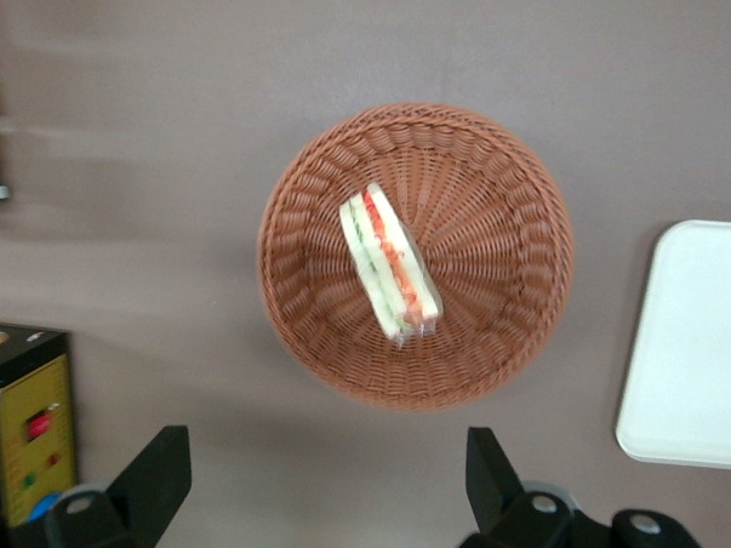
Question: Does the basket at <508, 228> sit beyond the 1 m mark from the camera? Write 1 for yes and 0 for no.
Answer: 0

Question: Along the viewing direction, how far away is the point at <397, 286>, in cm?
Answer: 38.4 cm

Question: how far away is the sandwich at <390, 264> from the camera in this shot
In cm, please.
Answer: 39.6 cm

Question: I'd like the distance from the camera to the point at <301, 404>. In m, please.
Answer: 0.540 m

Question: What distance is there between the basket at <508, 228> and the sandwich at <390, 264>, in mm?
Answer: 145 mm

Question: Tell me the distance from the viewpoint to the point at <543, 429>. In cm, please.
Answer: 52.6 cm

